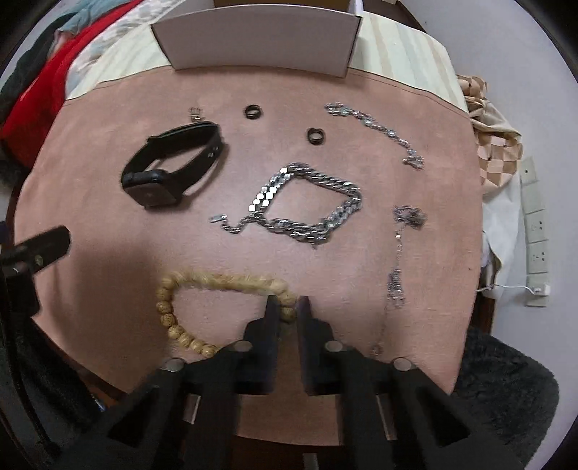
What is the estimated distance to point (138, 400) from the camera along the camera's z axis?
0.045m

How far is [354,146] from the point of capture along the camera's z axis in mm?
145

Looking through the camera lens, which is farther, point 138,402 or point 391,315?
point 391,315

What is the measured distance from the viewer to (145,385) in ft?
0.172

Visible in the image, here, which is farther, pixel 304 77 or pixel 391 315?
pixel 304 77

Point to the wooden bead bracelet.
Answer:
(224, 280)

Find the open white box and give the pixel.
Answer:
(260, 38)

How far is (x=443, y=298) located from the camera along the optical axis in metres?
0.130

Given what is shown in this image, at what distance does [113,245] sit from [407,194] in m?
0.222

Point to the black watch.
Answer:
[173, 170]

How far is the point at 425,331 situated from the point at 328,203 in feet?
0.371

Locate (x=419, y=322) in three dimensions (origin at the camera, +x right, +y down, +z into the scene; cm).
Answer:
(9.0, 5.3, 12.7)

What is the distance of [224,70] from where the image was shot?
158mm

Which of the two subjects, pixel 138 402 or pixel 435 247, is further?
pixel 435 247

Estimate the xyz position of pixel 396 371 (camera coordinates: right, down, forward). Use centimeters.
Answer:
(3.8, 4.4, 6.2)

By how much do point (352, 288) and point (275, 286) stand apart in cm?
4.7

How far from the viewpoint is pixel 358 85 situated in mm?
155

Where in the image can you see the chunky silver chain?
[307,202]

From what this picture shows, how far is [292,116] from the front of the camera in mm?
148

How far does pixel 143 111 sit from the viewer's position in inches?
5.96

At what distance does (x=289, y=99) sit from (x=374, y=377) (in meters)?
0.188
